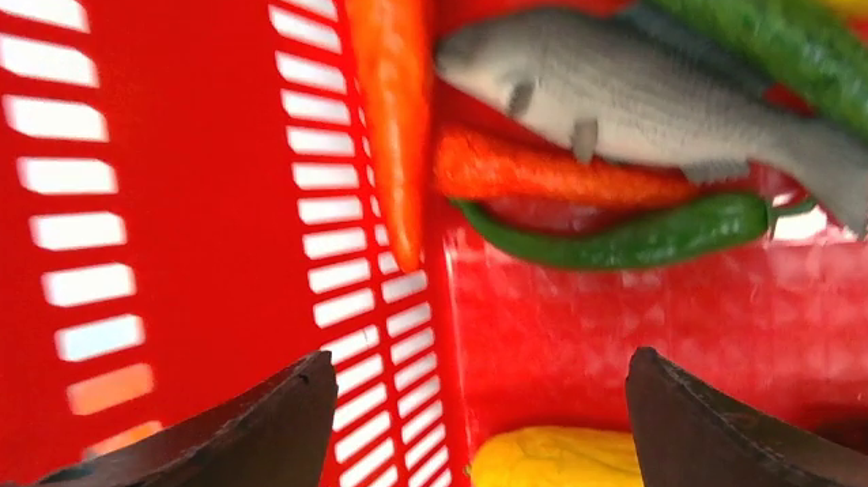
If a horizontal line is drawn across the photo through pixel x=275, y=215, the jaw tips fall below it.
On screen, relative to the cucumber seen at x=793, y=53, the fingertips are lower.
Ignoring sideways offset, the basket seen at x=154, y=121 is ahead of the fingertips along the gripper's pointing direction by 7.3 cm.
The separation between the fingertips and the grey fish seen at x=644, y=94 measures 15.6 cm.
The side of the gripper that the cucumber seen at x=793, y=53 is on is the right.
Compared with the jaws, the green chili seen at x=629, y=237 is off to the right.
